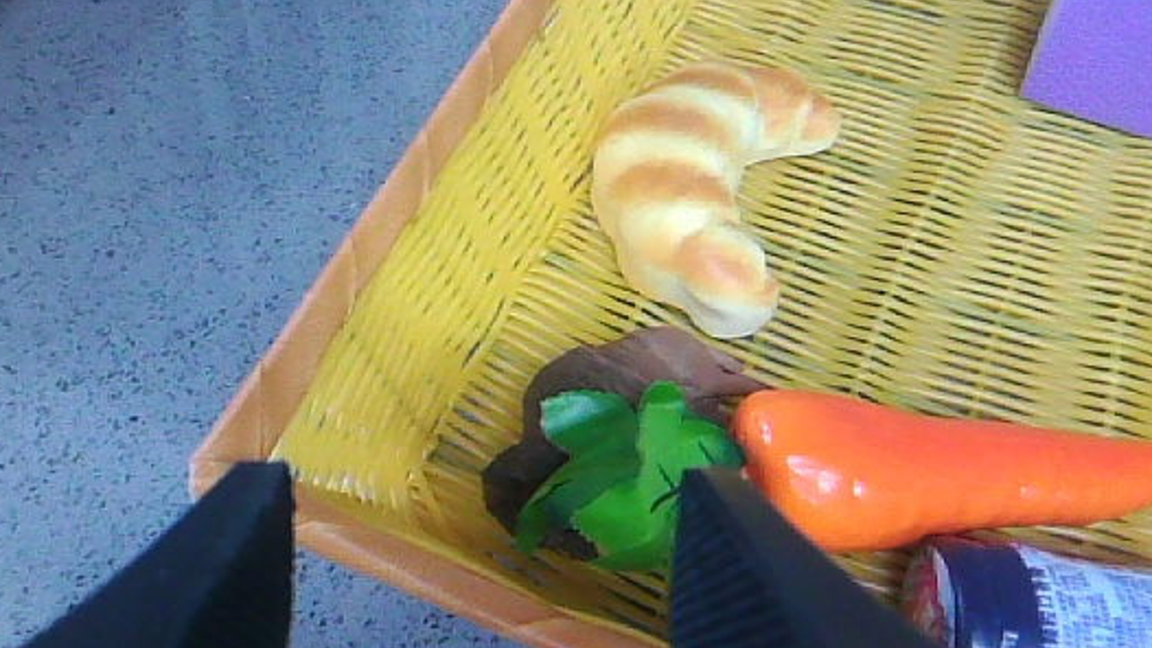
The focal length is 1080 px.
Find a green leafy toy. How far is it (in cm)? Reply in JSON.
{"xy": [612, 493], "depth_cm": 24.3}
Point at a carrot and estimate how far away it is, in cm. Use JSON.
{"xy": [866, 476], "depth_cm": 26.4}
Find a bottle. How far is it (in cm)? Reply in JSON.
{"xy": [1089, 640], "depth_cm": 23.9}
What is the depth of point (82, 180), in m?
0.390
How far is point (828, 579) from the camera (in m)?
0.090
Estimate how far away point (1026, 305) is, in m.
0.353
